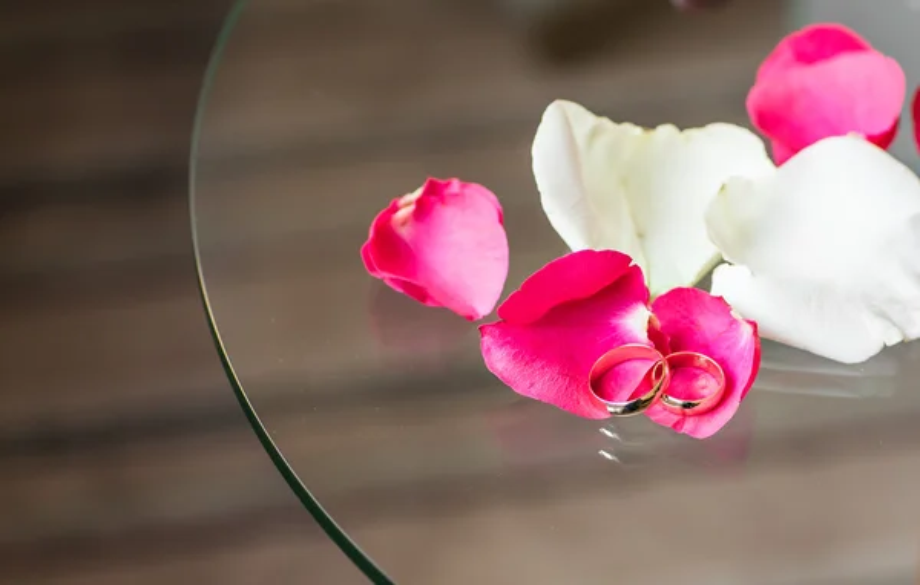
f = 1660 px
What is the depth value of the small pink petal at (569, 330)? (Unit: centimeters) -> Depth: 44.2 cm.
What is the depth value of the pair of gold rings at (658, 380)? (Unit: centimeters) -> Depth: 43.3 cm.
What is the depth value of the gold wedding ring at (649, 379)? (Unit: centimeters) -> Depth: 43.6 cm.
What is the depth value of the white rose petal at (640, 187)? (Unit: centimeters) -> Depth: 46.5 cm.
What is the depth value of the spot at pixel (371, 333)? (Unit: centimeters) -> Depth: 46.8 cm.
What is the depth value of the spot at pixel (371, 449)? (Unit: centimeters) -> Depth: 43.9 cm.
